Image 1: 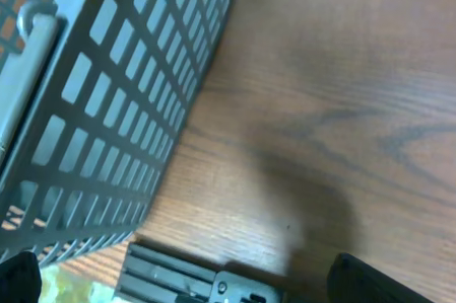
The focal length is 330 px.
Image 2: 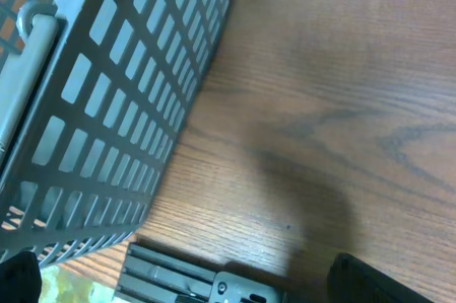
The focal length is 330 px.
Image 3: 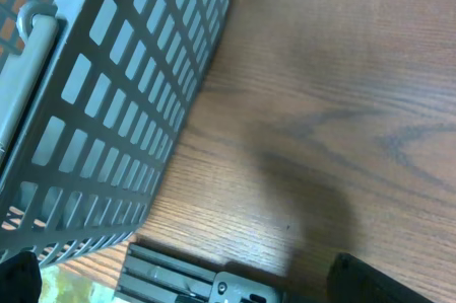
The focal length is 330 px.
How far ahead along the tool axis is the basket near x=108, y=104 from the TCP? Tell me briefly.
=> Around 11.6 centimetres forward.
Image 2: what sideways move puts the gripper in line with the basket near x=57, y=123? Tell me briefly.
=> Should be 5.6 centimetres to the left.
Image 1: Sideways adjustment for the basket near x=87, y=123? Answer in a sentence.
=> It's 4.9 centimetres to the left.
